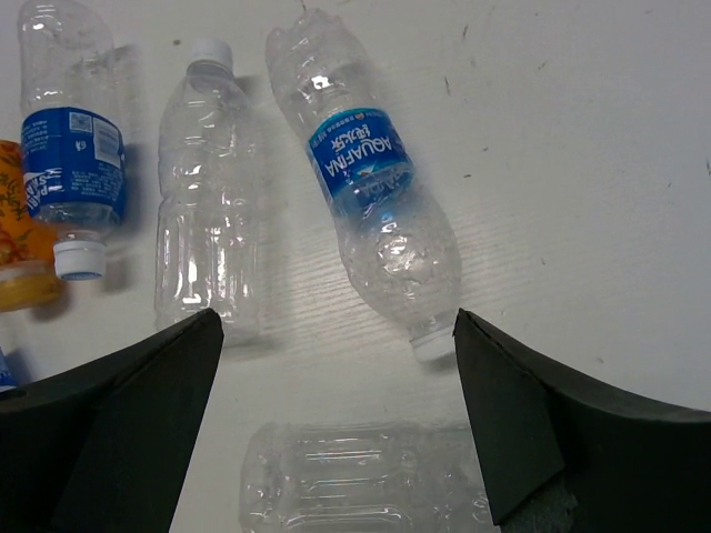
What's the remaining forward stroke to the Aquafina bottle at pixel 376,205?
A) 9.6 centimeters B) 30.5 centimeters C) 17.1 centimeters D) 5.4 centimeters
A) 9.6 centimeters
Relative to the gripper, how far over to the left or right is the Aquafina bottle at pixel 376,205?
right by 1.7 centimeters
